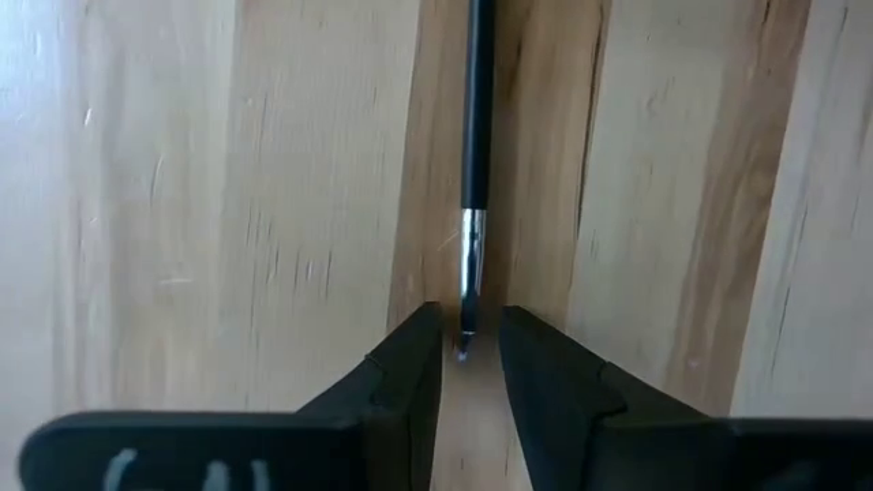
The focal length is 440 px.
Query: How far is the brush at pixel 475,162 from me, looking through this camera?
a. 6 in
b. 2 in
c. 9 in
d. 4 in
Result: d. 4 in
